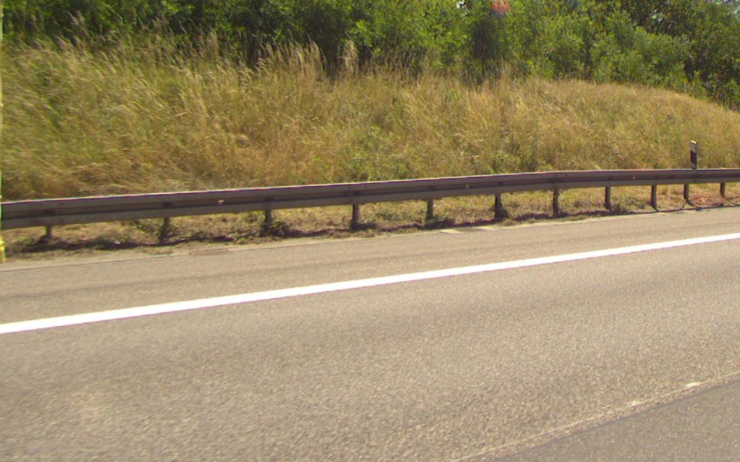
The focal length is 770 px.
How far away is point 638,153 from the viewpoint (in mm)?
17715

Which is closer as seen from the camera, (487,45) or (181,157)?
(181,157)

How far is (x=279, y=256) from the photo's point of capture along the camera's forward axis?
372 inches

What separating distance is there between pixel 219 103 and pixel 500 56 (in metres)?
8.86

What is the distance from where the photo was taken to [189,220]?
1095cm

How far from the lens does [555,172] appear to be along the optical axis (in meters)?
13.3

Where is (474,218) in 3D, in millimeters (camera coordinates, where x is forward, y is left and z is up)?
(12514, -1699, 190)

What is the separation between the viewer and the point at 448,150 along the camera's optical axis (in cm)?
1518

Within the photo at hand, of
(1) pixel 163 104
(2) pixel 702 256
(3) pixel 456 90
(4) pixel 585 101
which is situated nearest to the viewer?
(2) pixel 702 256

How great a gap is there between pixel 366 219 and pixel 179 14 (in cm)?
662

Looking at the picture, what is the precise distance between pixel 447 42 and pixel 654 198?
7.53 meters

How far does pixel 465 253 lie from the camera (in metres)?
9.39

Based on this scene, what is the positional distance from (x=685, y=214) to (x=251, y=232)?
7.85m

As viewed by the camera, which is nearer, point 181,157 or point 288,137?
point 181,157

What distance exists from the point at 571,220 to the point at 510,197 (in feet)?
4.41

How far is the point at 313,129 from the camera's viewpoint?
14929 mm

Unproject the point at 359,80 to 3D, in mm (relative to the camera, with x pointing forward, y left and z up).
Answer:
(16197, 234, 3045)

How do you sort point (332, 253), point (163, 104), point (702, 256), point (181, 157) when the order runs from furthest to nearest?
point (163, 104) → point (181, 157) → point (332, 253) → point (702, 256)

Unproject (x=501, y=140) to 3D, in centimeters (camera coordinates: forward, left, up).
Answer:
(1610, -279, 184)

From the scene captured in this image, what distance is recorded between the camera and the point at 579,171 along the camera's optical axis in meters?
13.6

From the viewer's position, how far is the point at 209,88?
14.1 meters

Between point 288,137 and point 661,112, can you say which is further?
point 661,112

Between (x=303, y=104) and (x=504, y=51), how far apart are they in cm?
761
